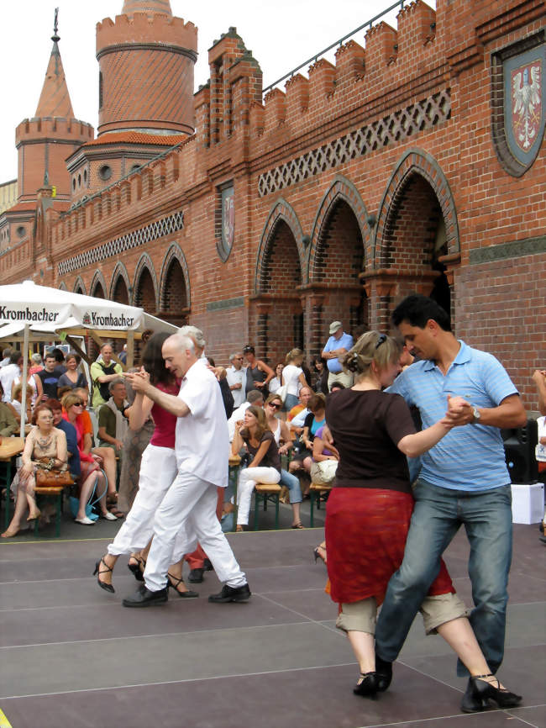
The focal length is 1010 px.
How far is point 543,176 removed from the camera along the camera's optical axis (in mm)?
11508

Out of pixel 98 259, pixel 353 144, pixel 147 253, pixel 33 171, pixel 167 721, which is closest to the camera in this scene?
pixel 167 721

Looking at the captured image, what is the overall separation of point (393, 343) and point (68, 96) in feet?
220

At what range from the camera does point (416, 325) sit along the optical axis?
14.8 ft

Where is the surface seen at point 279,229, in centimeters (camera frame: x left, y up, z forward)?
(-12, 258, 1938)

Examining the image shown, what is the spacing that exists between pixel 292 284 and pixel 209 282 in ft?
9.80

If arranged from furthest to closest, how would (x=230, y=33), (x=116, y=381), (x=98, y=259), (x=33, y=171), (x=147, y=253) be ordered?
1. (x=33, y=171)
2. (x=98, y=259)
3. (x=147, y=253)
4. (x=230, y=33)
5. (x=116, y=381)

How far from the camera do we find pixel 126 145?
44.8 meters

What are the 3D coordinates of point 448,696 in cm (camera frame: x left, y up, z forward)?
(-81, -152, 464)

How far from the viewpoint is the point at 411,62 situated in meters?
14.4

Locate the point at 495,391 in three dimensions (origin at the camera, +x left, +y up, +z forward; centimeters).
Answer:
(-96, -12, 436)

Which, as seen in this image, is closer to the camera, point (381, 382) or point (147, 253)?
point (381, 382)

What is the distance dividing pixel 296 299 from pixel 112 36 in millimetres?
30069

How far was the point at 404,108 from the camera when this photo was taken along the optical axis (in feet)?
48.3

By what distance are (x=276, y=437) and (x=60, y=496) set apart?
2541mm

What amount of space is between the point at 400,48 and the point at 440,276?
171 inches

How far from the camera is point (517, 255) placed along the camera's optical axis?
12.0 meters

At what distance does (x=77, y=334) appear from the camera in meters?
16.1

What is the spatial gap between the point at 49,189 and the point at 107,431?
35.5 m

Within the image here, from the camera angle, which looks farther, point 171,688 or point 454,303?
point 454,303

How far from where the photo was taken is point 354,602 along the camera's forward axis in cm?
450

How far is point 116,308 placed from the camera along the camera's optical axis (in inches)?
501

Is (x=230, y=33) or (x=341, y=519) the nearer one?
(x=341, y=519)
